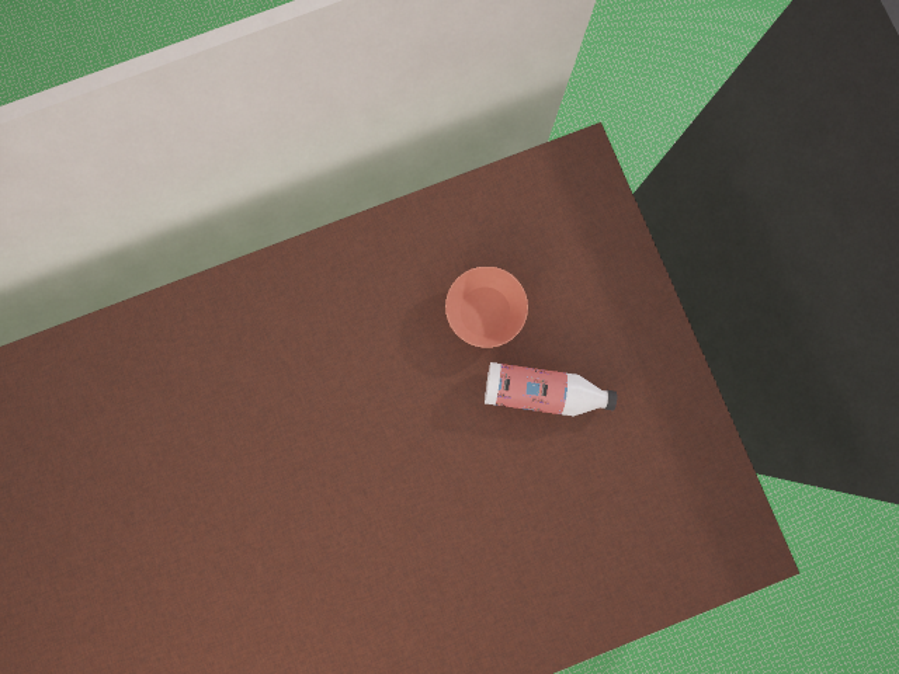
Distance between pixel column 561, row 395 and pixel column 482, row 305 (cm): 19.2 cm
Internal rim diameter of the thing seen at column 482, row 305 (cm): 12.2 cm
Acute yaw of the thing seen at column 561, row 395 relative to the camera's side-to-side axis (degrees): 8 deg
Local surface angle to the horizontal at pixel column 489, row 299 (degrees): 0 deg
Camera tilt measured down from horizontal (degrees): 83 deg
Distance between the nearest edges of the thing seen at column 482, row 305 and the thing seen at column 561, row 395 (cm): 2.3 cm
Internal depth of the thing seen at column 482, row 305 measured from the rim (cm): 4.7 cm
